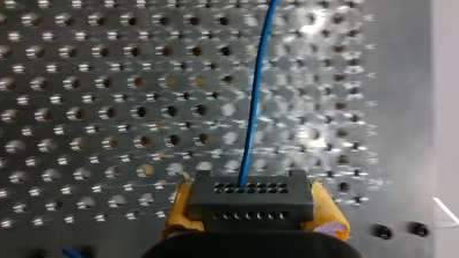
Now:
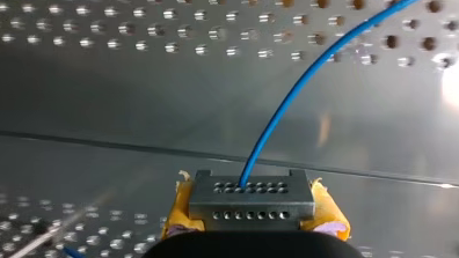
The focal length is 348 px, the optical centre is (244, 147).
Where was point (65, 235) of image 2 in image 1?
out of view
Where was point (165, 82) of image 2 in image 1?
out of view
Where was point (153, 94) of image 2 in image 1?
out of view
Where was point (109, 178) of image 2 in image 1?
out of view
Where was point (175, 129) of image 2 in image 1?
out of view
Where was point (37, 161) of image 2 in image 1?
out of view
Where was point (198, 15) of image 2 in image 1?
out of view
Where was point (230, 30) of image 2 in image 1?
out of view
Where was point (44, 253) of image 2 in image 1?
out of view
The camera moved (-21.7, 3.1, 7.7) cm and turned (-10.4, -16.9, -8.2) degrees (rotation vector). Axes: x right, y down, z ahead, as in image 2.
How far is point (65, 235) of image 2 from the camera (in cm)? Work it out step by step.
Same point in image 1: out of view, so can't triangulate
Depth ~ 27.9 cm
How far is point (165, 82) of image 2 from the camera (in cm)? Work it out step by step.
Same point in image 1: out of view, so can't triangulate
Depth ~ 22.9 cm
